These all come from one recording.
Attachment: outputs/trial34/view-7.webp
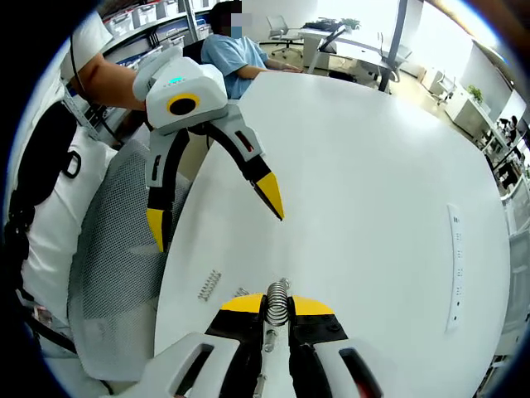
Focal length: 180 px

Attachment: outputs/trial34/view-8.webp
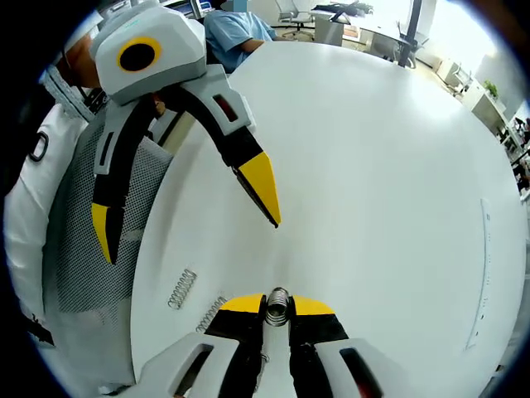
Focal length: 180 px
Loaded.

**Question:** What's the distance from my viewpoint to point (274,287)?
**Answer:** 16.7 centimetres

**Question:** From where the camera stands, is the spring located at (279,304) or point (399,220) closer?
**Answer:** the spring located at (279,304)

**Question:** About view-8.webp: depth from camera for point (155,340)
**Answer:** 15.2 centimetres

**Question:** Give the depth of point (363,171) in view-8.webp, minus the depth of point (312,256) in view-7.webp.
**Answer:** -5.4 centimetres

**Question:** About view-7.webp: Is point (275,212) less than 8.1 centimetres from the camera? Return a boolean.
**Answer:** false

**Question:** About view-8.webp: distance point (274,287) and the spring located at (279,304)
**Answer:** 6.9 centimetres

